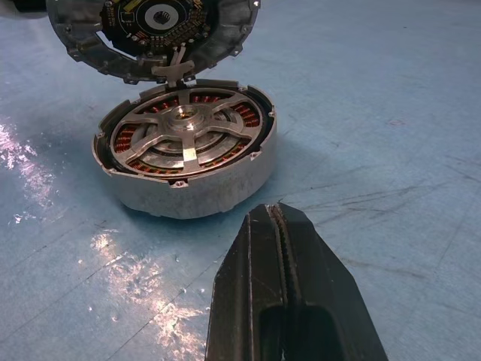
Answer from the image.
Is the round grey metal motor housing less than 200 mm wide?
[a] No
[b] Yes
b
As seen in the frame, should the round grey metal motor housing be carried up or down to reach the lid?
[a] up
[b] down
a
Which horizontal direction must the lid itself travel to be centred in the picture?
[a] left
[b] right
b
